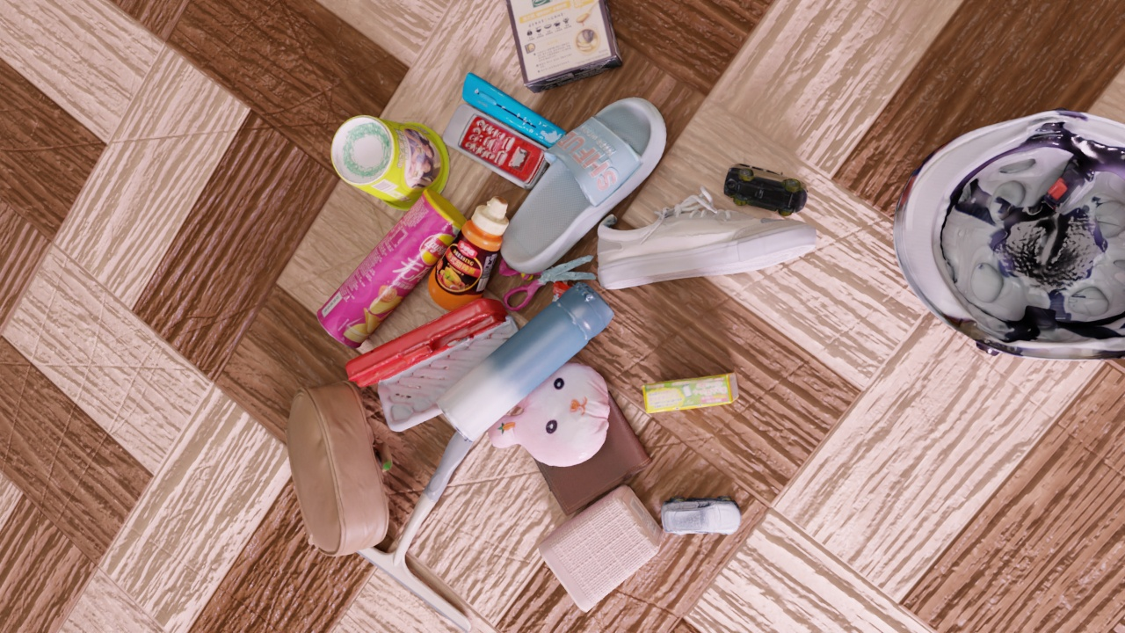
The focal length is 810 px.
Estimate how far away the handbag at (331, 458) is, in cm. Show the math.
Edge pixels: (313, 388), (355, 553)
Actual span ≈ 20.7 cm
Apparent span = √((355 - 313)² + (553 - 388)²) = 170 px
Distance from the camera = focal length × actual span / apparent span = 810 × 20.7 / 170 = 98.6 cm
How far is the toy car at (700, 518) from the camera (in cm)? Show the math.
Edge pixels: (660, 516), (741, 516)
Actual span ≈ 9.2 cm
Apparent span = 741 - 660 = 81 px
Distance from the camera = focal length × actual span / apparent span = 810 × 9.2 / 81 = 92.0 cm
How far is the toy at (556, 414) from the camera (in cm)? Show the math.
Edge pixels: (497, 448), (591, 367)
Actual span ≈ 14.3 cm
Apparent span = √((591 - 497)² + (448 - 367)²) = 124 px
Distance from the camera = focal length × actual span / apparent span = 810 × 14.3 / 124 = 93.4 cm
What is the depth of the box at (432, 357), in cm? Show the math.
Edge pixels: (349, 381), (504, 307)
Actual span ≈ 20.5 cm
Apparent span = √((504 - 349)² + (381 - 307)²) = 172 px
Distance from the camera = focal length × actual span / apparent span = 810 × 20.5 / 172 = 96.5 cm
